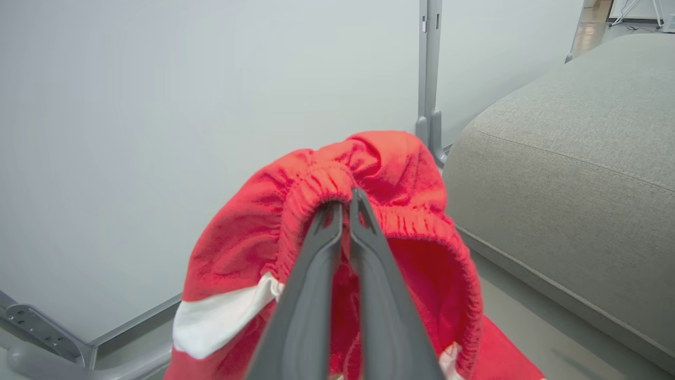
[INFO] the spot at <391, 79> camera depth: 65.6 cm.
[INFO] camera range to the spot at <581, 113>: 40.9 cm.
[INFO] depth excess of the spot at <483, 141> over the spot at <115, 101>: 9.4 cm.
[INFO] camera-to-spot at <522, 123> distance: 43.6 cm.
